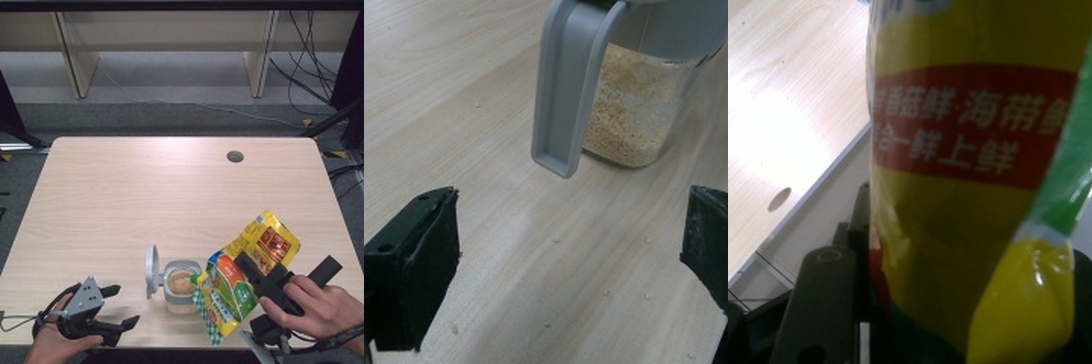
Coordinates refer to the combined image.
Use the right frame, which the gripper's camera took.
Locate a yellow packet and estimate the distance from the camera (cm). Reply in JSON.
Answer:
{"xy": [970, 152], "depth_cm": 5.4}

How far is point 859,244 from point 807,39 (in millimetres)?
296

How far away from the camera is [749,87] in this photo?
11.55 inches

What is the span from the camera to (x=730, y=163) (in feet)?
1.14

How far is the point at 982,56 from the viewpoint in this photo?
51mm

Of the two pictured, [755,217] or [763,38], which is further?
[755,217]

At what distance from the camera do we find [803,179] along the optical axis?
1.915 ft

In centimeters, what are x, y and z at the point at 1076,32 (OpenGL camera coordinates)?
(2.4, 2.1, -4.8)

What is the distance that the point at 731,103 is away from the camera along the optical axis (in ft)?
0.94

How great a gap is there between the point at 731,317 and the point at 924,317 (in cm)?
3.7

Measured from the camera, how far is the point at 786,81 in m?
0.34

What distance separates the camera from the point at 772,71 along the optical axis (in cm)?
30.8

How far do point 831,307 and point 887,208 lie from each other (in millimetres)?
22

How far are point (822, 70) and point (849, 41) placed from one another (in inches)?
1.98

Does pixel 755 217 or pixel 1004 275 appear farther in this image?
pixel 755 217

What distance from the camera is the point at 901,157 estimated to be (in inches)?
2.33

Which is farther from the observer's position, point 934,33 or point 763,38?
point 763,38

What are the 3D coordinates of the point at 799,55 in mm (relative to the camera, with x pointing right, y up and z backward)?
(-111, 128, -327)
